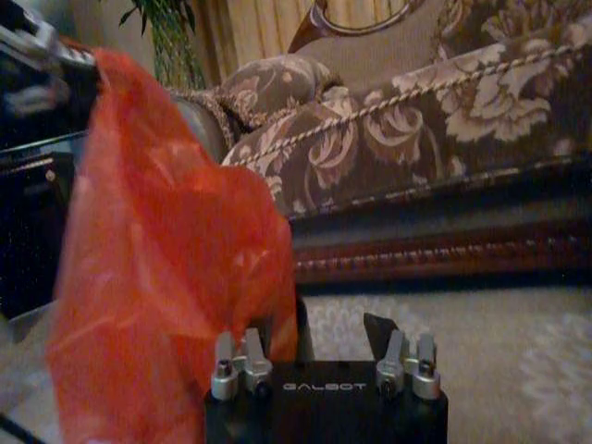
- sensor-to-surface at x=473, y=40 distance (millimeters): 1098
- closest between the surface at x=212, y=121 and the surface at x=448, y=147: surface at x=448, y=147
- the surface at x=473, y=40 / the surface at x=30, y=378 distance (millimeters): 1854
- the surface at x=30, y=378 or the surface at x=409, y=101 in front: surface at x=409, y=101
- estimated 3D distance, the surface at x=391, y=117 to the surface at x=448, y=147 (millimeters): 134
- depth of the surface at x=313, y=40 (millimeters): 1686
